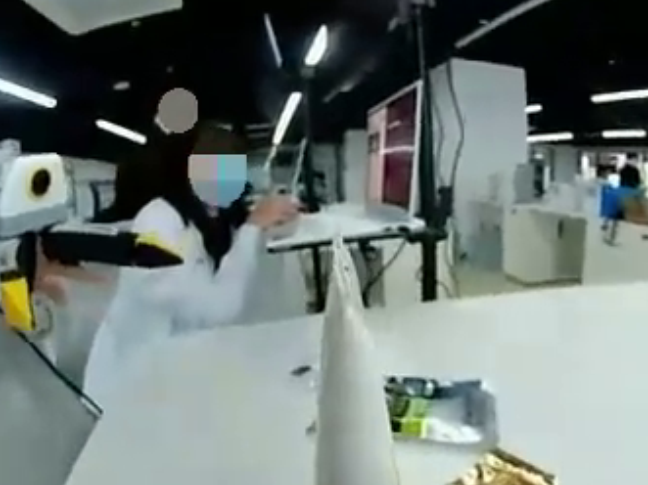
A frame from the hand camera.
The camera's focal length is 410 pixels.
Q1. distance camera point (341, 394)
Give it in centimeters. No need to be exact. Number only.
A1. 8

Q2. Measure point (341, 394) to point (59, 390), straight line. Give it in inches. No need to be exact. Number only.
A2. 16

